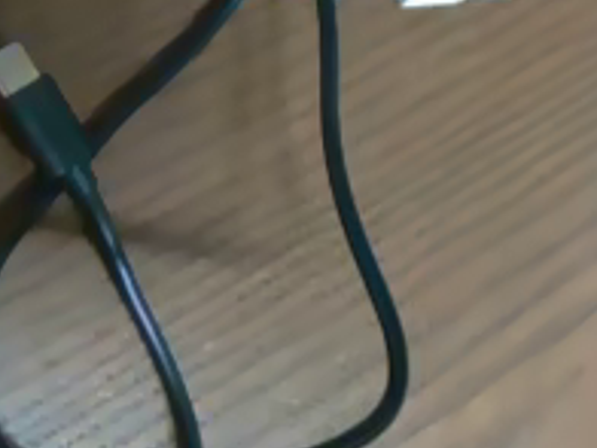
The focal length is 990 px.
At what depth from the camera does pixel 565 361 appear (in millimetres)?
234

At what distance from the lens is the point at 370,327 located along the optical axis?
0.691 feet

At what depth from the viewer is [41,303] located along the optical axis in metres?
0.181

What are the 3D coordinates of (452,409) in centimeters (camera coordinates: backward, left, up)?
(-21.9, -3.5, -4.1)

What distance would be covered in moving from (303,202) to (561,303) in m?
0.072

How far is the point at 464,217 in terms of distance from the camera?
222 mm

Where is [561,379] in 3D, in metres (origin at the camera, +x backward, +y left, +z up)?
(-0.233, -0.063, -0.037)

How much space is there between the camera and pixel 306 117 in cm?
20.5

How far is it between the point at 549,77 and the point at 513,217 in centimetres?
3.6

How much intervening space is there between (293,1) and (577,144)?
8.1 cm

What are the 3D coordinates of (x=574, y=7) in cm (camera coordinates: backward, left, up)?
(-23.8, -6.9, 5.4)

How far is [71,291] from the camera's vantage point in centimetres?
18.4

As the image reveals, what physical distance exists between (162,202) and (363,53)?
0.181ft

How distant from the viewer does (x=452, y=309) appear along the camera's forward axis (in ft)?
0.721

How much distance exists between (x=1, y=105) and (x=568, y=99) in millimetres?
132

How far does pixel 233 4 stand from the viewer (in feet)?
0.646

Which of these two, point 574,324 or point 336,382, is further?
point 574,324

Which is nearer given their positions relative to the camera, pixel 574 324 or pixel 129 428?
pixel 129 428

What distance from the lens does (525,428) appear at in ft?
0.748

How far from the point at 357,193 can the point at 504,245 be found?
0.133 ft
